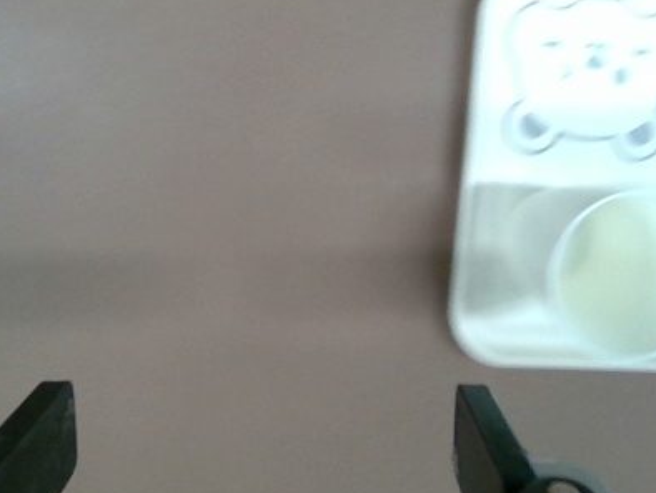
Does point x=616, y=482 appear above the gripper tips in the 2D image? no
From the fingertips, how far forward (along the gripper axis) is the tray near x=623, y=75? 0.20 m
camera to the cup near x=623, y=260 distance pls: 0.36 m
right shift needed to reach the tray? yes
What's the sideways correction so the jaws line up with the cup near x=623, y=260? right 0.19 m
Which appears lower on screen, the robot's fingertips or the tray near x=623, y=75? the robot's fingertips
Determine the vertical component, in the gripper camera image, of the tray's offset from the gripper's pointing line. up 0.10 m
